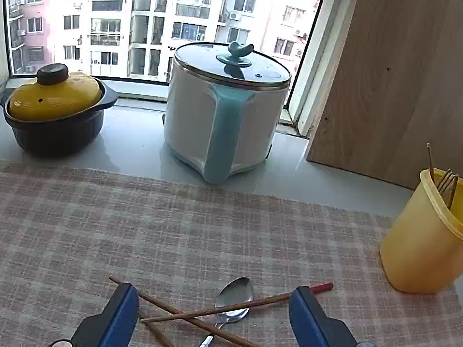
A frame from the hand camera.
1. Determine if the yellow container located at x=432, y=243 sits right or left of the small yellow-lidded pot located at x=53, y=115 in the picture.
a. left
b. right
b
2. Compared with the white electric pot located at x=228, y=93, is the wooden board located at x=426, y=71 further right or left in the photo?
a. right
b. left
a
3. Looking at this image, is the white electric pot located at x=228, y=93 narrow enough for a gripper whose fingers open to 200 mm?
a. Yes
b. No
a
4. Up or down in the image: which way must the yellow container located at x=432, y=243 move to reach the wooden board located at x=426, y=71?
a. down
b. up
b
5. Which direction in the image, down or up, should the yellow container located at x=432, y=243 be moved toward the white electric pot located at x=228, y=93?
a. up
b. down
a
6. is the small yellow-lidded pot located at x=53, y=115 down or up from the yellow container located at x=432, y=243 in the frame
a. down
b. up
b
